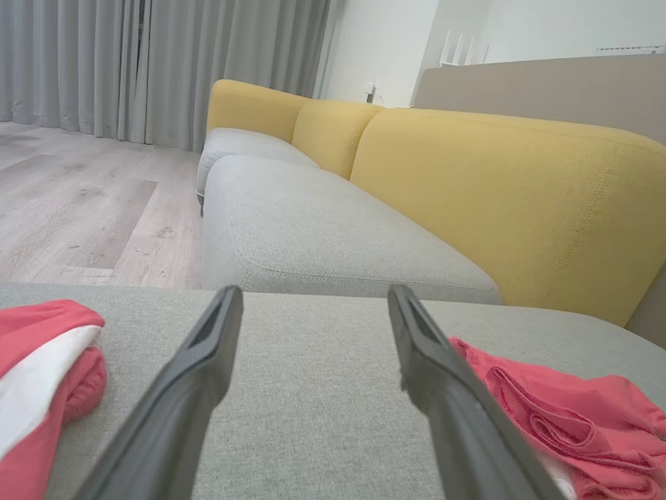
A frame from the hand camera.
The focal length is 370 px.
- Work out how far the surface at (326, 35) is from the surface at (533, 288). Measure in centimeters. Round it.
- ~329cm
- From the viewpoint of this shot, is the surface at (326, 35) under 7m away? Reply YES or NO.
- YES
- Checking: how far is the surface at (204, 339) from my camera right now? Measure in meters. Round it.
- Its depth is about 0.08m.
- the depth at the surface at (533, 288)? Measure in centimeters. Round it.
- Estimated at 76cm.
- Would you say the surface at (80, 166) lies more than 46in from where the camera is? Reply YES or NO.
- YES
